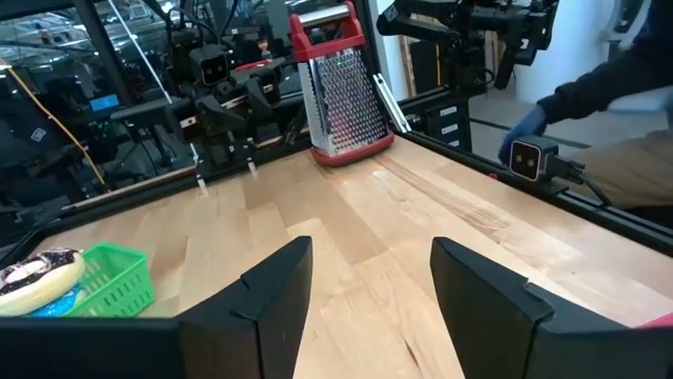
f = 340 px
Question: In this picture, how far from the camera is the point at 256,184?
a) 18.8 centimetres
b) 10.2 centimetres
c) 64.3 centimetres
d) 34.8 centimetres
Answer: c

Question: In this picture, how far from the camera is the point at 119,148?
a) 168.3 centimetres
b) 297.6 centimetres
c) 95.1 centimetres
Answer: b

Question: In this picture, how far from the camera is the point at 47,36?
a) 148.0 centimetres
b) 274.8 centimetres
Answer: b

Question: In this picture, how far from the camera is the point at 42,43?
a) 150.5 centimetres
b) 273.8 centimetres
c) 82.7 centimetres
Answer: b

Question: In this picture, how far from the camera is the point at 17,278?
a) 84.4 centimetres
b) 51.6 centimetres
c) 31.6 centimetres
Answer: c

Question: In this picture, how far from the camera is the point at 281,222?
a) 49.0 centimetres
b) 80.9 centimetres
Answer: a

